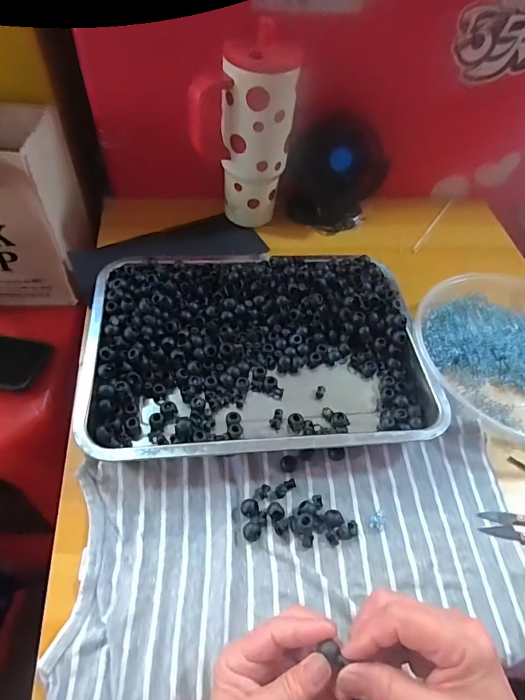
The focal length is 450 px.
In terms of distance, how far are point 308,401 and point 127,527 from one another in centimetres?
21.2

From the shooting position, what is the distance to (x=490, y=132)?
2.104 feet

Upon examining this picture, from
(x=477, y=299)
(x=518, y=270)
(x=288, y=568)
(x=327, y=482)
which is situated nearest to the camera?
(x=288, y=568)

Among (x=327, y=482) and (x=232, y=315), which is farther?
(x=232, y=315)

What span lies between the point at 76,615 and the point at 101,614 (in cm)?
1.8

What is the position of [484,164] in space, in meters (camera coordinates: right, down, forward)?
(0.338, -0.283, 0.682)

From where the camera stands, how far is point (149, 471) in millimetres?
409

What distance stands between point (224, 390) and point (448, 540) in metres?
0.25

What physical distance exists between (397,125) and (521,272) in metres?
0.27

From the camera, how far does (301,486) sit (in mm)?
412

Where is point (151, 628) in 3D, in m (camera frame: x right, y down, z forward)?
(-0.084, 0.212, 0.342)

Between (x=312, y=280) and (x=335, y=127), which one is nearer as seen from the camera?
(x=312, y=280)

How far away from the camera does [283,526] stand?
384mm

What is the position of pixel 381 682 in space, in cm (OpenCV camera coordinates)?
(6.9, 19.3, 26.0)

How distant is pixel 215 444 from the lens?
0.39 meters

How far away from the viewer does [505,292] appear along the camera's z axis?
57.4 cm

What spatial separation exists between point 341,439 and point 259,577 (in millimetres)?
133

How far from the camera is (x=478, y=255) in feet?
2.22

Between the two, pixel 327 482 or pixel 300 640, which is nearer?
pixel 300 640

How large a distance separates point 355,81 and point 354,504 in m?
0.49

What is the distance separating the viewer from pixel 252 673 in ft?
0.98

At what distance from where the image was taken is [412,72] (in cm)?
55.4

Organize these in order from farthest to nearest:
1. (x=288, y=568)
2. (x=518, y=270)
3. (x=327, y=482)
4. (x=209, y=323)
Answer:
(x=518, y=270) → (x=209, y=323) → (x=327, y=482) → (x=288, y=568)
